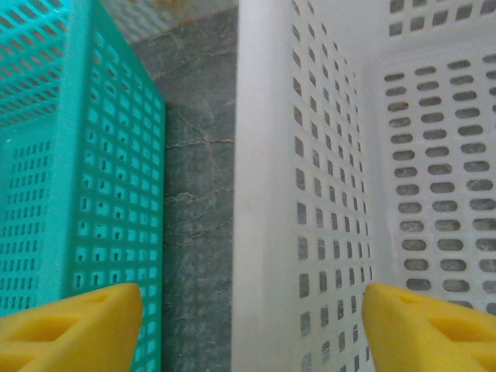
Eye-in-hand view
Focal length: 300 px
What is the forward (approach-axis) distance from the jaw tips to the white basket at pixel (x=380, y=88)? Reply in plain English. Only counting the approach direction, the white basket at pixel (x=380, y=88) is forward of the fingertip plane by 4.4 inches.
How far does the teal basket at pixel (x=71, y=170) lie from the point of view of this shot? Reply in plain English. The z-distance from the camera to the teal basket at pixel (x=71, y=170) is 4.4 inches.
To aim at the teal basket at pixel (x=71, y=170), where should the TCP go, across and up or down? Reply in plain English. Aligning the claw with the teal basket at pixel (x=71, y=170) in the end effector's frame takes 2.6 inches to the left and 1.1 inches up.
Which way must you shift to be aligned with the white basket at pixel (x=380, y=88): left or right? Reply in plain English. For alignment with the white basket at pixel (x=380, y=88), the direction of travel is right.
